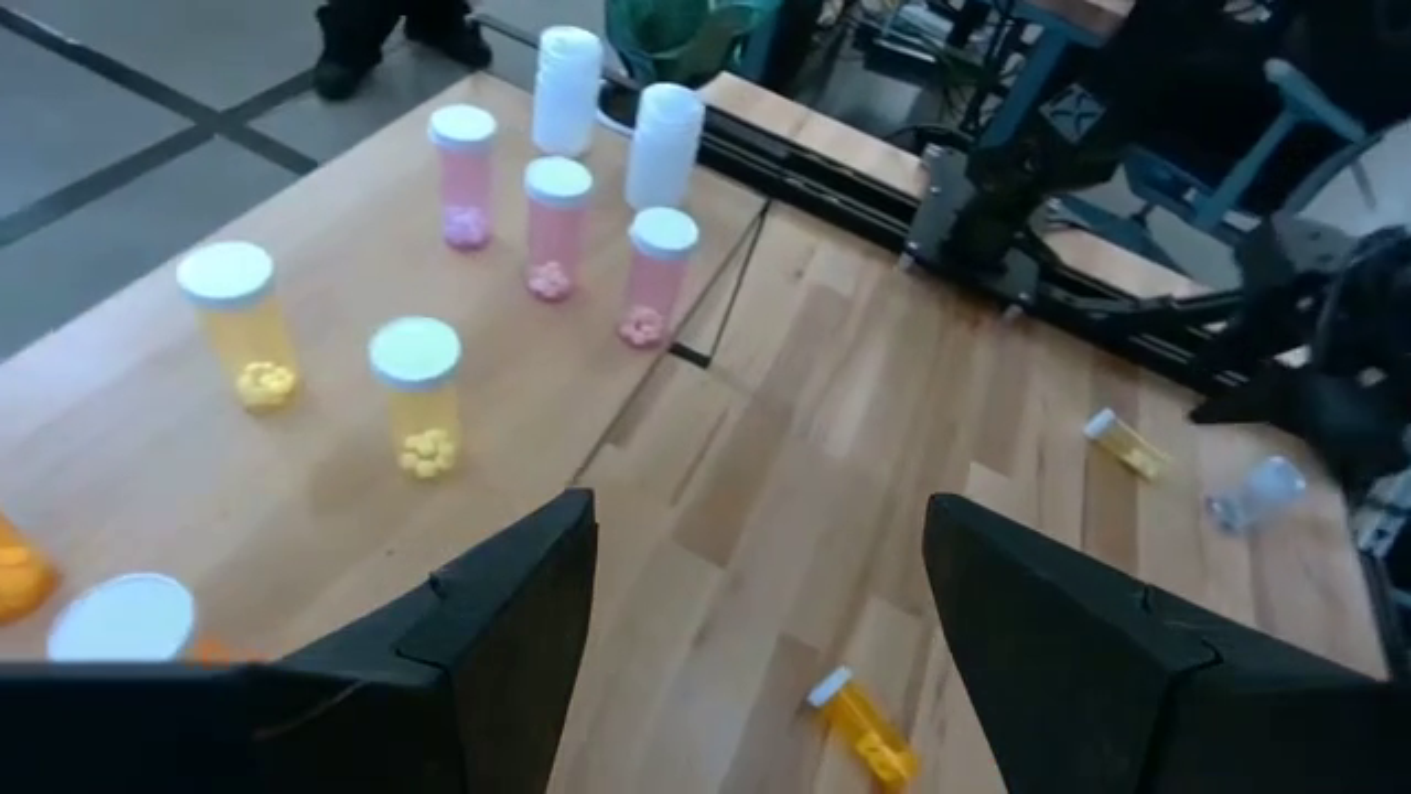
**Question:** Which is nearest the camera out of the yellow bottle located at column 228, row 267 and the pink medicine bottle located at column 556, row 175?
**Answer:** Going with the yellow bottle.

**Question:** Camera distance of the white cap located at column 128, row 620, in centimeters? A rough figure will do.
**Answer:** It's 16 cm away.

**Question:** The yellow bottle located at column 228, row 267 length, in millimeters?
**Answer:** Around 61 mm long.

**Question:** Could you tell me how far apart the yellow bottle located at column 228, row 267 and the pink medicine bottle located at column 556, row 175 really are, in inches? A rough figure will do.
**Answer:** Somewhere around 5 in.

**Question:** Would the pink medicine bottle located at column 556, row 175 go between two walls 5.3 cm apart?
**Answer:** yep

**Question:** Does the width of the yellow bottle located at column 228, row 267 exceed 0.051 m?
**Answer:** nope

